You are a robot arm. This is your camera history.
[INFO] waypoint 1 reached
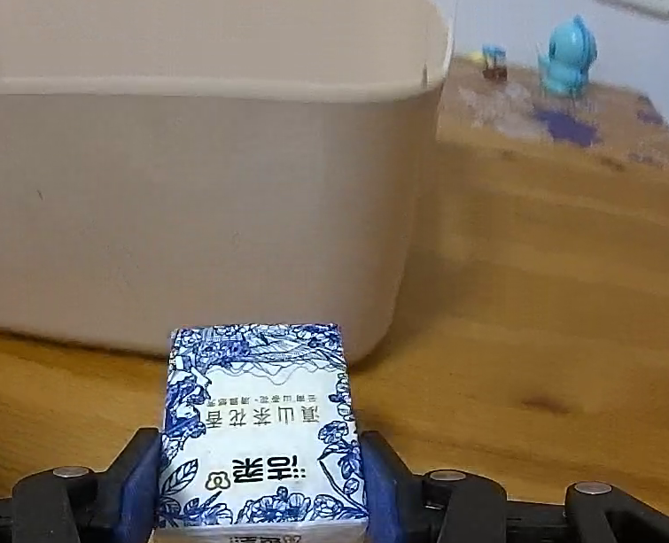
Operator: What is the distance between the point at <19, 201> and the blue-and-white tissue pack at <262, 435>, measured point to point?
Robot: 127 mm
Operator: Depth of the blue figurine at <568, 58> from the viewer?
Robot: 553 mm
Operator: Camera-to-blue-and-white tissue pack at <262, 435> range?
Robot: 133 mm
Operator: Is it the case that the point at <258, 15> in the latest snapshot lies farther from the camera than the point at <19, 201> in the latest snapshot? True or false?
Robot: true
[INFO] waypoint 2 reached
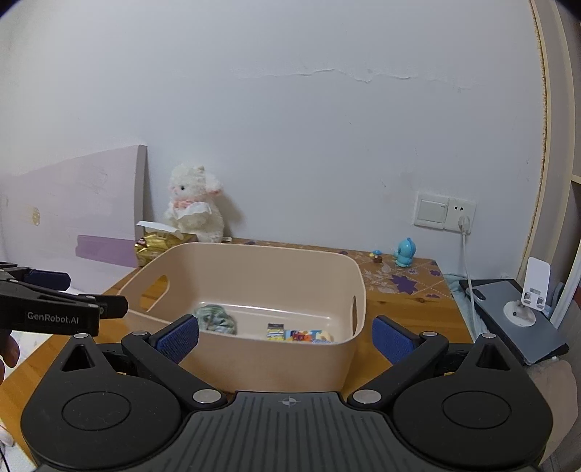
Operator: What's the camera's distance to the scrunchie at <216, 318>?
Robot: 398 mm
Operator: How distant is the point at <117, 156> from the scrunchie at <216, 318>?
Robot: 679 mm
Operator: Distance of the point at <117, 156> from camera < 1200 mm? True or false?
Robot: true
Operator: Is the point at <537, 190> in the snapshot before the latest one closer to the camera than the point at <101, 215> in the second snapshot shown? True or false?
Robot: true
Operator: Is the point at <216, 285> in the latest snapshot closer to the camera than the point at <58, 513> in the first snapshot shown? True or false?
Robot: false
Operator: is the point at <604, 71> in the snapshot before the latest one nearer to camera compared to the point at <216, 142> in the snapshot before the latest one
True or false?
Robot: false
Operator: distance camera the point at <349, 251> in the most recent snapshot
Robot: 709 mm
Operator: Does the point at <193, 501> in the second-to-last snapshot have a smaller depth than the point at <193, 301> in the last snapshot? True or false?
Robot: true
